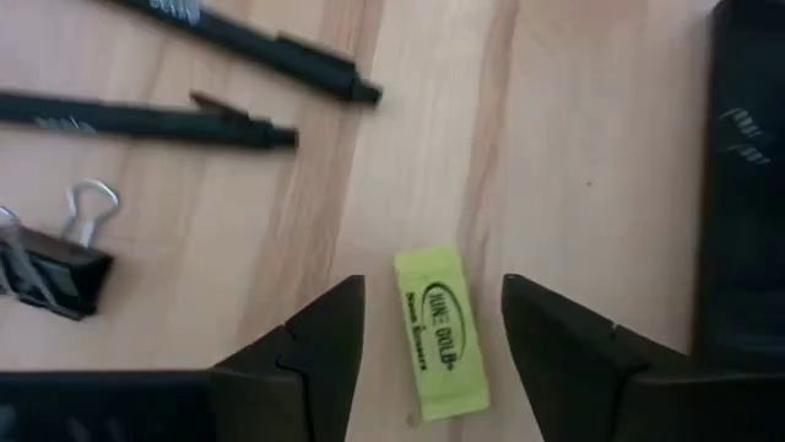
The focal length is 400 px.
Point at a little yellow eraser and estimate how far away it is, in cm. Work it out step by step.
Position in the image: (438, 330)
Edge pixels: (426, 248), (457, 415)
Apparent size = sqrt((457 - 426)^2 + (415 - 248)^2) = 170 px
Actual size ≈ 5.0 cm
Depth = focal length * actual size / apparent size = 400 * 5.0 / 170 = 11.8 cm
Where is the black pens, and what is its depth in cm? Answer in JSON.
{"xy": [146, 120], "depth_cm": 12.3}
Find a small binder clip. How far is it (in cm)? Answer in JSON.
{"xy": [50, 265], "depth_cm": 10.8}
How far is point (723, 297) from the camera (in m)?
0.115
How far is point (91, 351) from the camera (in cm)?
11.8
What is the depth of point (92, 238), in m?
0.123
